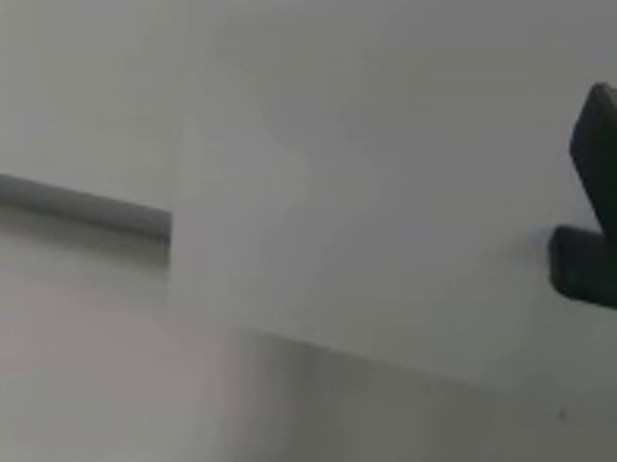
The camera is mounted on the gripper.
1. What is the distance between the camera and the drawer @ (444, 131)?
About 35.3cm.
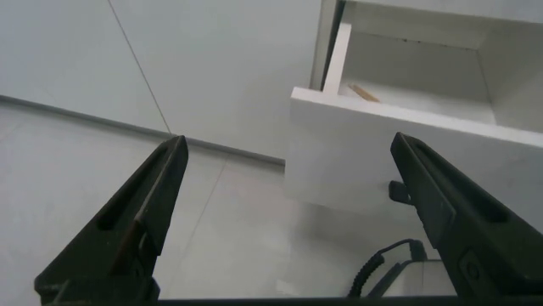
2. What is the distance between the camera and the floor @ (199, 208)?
About 80.8cm.
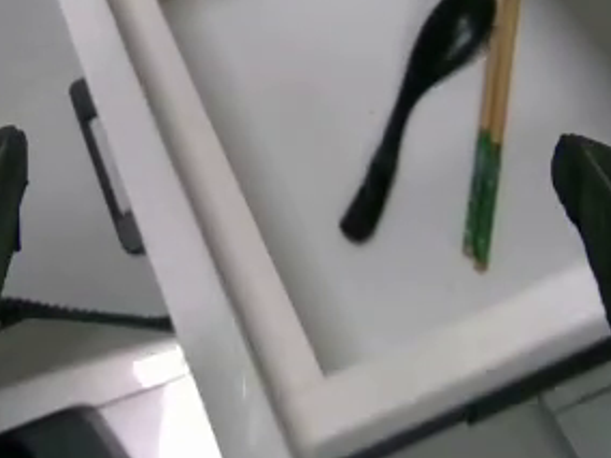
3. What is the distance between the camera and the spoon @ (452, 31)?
About 42.0cm.
